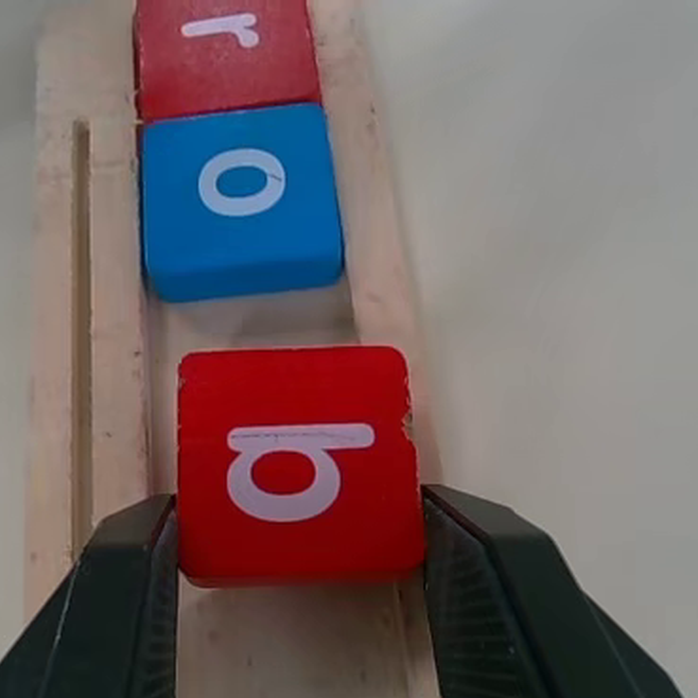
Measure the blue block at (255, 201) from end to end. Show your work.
Real size ≈ 3.2 cm
Edges: (144, 214), (336, 192)
Size in pixels = √((336 − 144)² + (214 − 192)²) = 193 px
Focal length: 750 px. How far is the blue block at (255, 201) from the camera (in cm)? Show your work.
Distance from the camera = focal length × real size / size in pixels = 750 × 3.2 / 193 = 12.4 cm
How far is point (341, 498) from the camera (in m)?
0.095
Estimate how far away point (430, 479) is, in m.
0.117
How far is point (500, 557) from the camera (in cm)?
7.3
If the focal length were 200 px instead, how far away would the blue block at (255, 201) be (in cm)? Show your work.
Distance from the camera = focal length × real size / size in pixels = 200 × 3.2 / 193 = 3.3 cm
